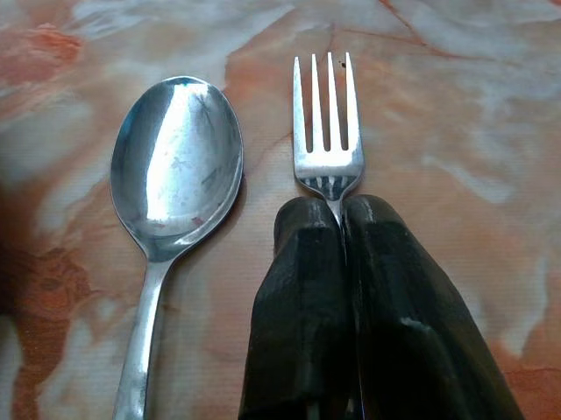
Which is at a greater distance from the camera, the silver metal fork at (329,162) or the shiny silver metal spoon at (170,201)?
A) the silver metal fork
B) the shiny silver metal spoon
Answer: A)
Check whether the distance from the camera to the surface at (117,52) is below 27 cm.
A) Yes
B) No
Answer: A)
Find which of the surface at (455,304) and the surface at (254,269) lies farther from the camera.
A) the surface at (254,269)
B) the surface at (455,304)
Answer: A)
